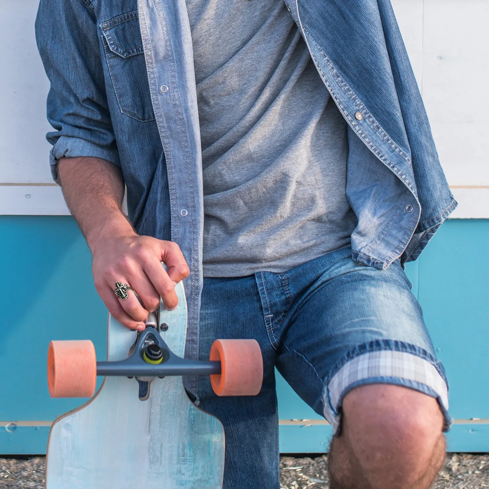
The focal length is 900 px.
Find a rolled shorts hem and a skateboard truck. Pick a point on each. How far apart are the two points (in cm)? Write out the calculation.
Rolled shorts hem: pixel (386, 372), depth ≈ 102.2 cm
Skateboard truck: pixel (154, 363), depth ≈ 110.9 cm
Difference in the image plane ≈ 27.2 cm
Depth difference = 110.9 − 102.2 = 8.7 cm
Total distance = √(difference in the image plane² + depth difference²) = √(27.2² + 8.7²) = 28.6 cm
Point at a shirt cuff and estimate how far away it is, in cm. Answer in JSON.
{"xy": [79, 151], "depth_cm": 132.5}
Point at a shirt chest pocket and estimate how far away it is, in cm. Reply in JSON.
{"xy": [127, 65], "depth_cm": 132.8}
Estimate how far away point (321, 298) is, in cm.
119.5
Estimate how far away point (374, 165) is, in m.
1.278
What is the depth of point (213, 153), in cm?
132.0
